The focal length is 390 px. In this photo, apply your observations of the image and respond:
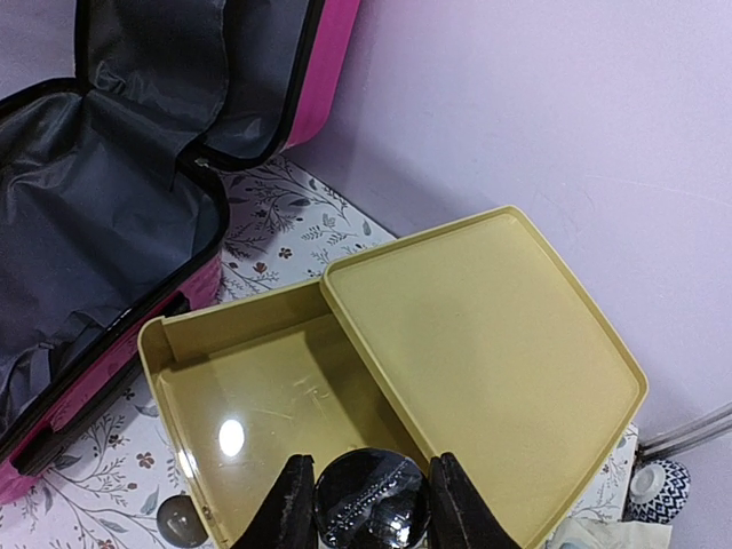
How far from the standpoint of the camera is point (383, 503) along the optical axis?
3.15 inches

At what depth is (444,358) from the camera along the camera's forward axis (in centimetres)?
21.3

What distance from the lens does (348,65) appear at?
1.441ft

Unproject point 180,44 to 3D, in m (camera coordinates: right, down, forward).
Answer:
(-0.237, -0.287, 0.394)

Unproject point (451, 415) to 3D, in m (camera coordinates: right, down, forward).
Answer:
(0.044, 0.075, 0.192)

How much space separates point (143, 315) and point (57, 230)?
0.232 metres

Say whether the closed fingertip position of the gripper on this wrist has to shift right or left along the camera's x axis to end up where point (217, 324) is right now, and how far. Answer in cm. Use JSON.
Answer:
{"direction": "left", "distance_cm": 8.6}

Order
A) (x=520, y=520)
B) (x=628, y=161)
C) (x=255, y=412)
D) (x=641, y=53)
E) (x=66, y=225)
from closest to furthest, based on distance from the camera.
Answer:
1. (x=520, y=520)
2. (x=255, y=412)
3. (x=641, y=53)
4. (x=628, y=161)
5. (x=66, y=225)

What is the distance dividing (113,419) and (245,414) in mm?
199

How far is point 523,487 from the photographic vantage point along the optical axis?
178 mm

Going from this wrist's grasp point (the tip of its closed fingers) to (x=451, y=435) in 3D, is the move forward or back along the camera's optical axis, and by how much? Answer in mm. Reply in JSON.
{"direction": "forward", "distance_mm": 92}

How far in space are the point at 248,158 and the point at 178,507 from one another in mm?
319

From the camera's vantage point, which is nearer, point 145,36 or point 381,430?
point 381,430

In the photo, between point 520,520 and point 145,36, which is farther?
point 145,36

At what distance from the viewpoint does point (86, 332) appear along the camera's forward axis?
0.301 metres

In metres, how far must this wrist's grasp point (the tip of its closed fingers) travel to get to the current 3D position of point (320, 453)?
0.143

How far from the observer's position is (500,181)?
0.423m

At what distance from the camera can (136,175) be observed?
41.1 cm

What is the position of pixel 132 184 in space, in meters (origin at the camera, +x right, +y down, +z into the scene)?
(-0.292, -0.108, 0.414)

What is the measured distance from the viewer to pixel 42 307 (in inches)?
12.57

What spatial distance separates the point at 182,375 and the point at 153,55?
0.454m

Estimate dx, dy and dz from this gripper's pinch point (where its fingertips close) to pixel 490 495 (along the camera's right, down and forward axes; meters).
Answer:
(0.061, 0.063, 0.078)

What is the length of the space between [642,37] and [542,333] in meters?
0.285

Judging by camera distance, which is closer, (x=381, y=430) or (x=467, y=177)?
(x=381, y=430)

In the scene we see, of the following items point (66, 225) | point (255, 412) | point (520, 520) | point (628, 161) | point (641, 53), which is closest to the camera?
point (520, 520)

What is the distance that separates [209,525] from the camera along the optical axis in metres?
0.138

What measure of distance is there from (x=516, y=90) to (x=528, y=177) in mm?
99
